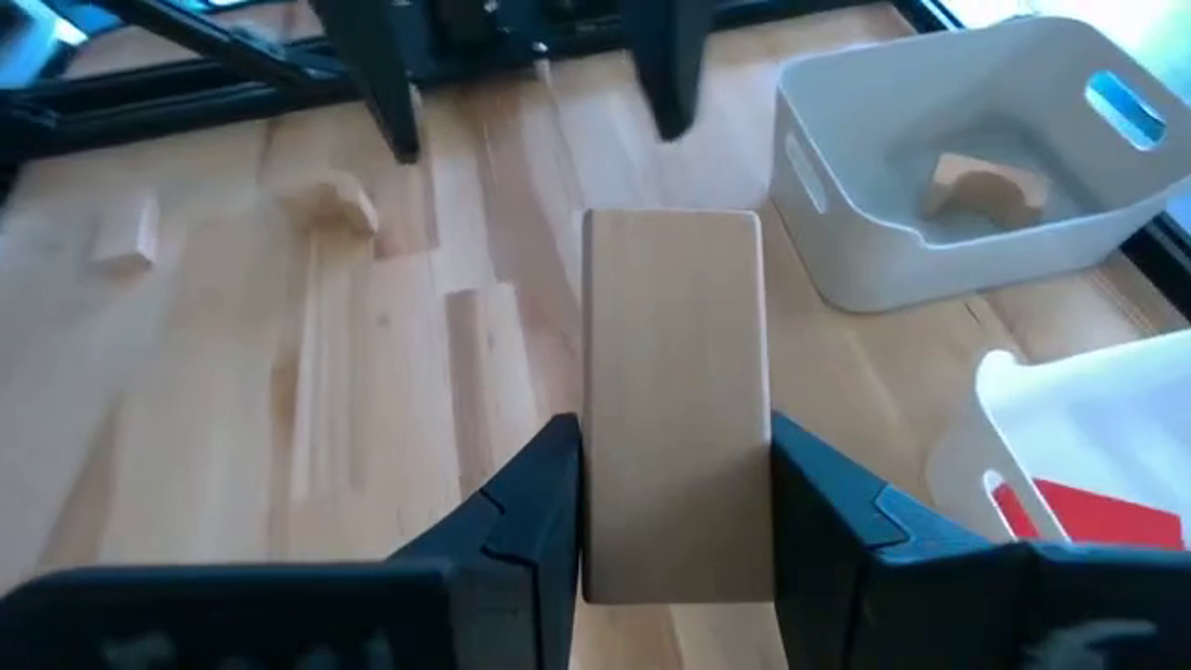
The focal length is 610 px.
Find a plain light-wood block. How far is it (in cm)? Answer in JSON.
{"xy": [676, 365], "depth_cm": 9.6}
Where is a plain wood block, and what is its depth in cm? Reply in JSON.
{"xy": [125, 239], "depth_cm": 40.3}
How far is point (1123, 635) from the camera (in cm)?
3.7
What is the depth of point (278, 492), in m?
0.312
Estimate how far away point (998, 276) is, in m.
0.345
